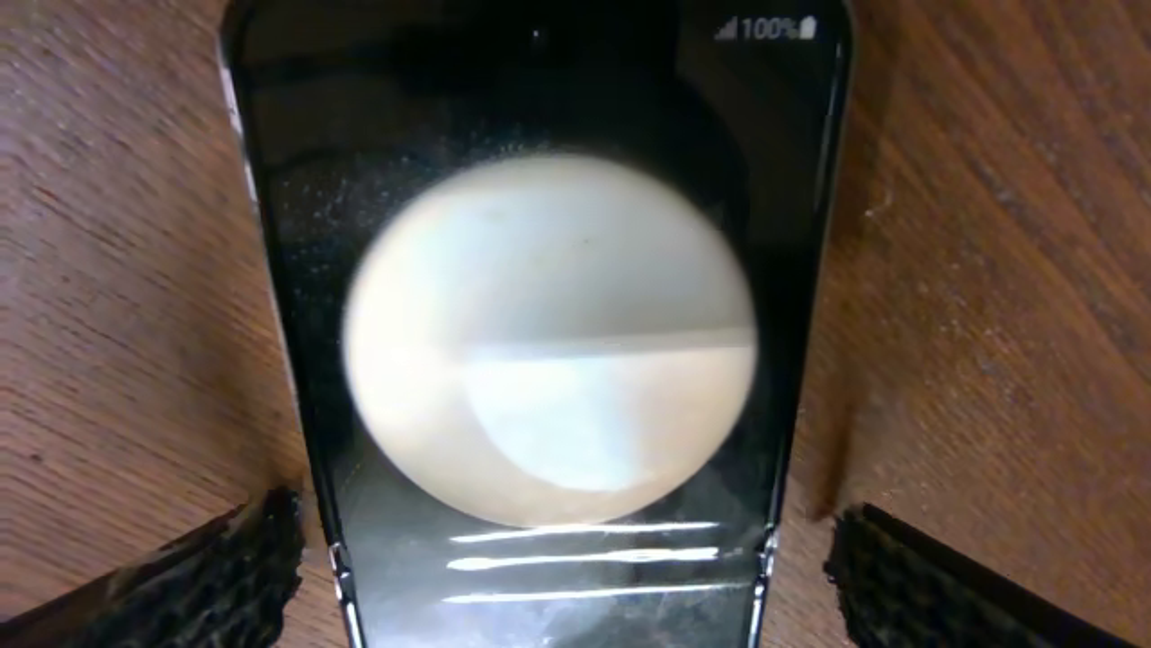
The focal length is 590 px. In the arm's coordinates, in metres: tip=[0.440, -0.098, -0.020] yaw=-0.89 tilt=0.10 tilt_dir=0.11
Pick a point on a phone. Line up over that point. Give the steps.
Phone: pixel (389, 90)
Going straight down, the gripper lands at: (570, 532)
Gap right in the picture ≈ -0.021 m
Gap up in the picture ≈ 0.066 m
Picture right, in the arm's axes = (cos(yaw), sin(yaw)) = (cos(-0.89), sin(-0.89)) = (0.629, -0.777)
Picture up, in the arm's axes = (-sin(yaw), cos(yaw)) = (0.777, 0.629)
Move = gap right × picture right + gap up × picture up = -0.021 × (0.629, -0.777) + 0.066 × (0.777, 0.629) = (0.038, 0.058) m
New position = tip + move = (0.440, -0.098) + (0.038, 0.058) = (0.478, -0.040) m
Distance to move = √(0.038² + 0.058²) = 0.069 m
Lined up before moving (within 0.02 m)? 0.069 ≥ 0.02, so no
